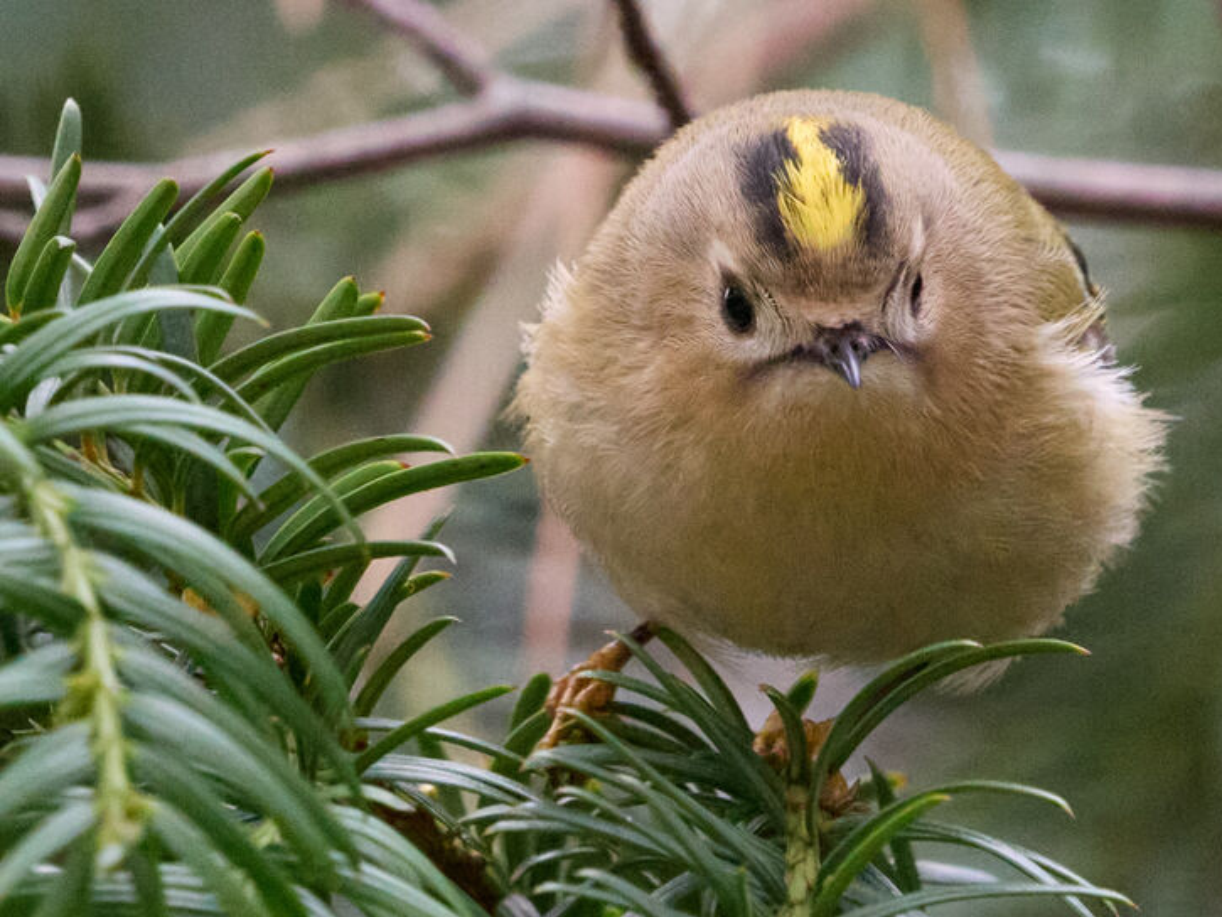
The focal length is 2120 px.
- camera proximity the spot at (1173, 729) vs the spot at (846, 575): The spot at (846, 575)
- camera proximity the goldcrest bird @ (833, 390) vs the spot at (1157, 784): The goldcrest bird @ (833, 390)
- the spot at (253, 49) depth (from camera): 264 millimeters
